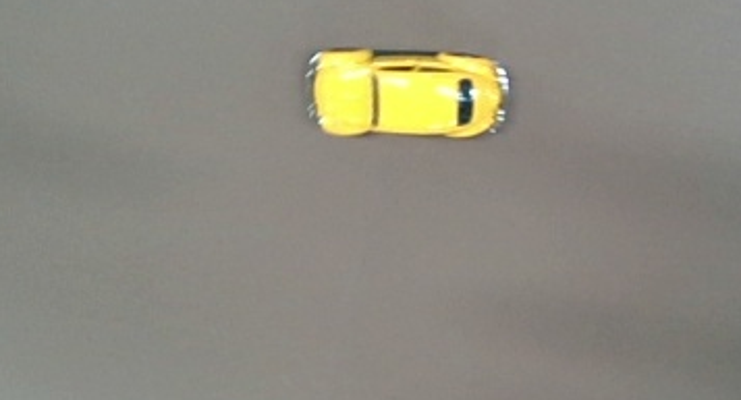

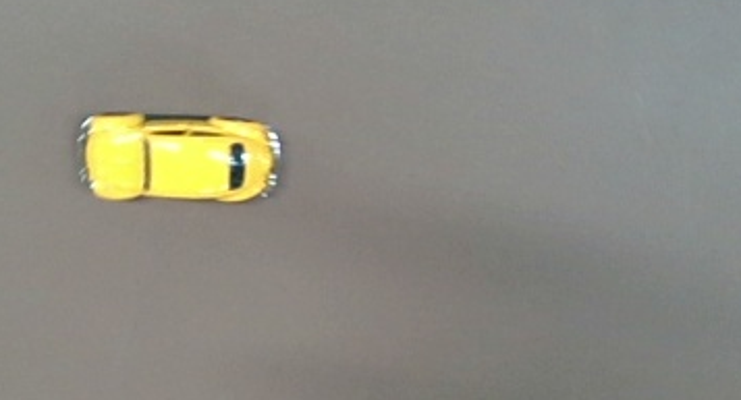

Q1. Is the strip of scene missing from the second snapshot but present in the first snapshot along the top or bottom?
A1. bottom

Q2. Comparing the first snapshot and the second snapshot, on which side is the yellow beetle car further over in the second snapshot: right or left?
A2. left

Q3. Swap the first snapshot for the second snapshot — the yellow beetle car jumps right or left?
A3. left

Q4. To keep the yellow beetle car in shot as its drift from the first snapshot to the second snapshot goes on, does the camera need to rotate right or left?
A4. left

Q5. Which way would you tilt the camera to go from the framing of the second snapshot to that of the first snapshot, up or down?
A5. down

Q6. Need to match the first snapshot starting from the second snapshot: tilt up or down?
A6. down

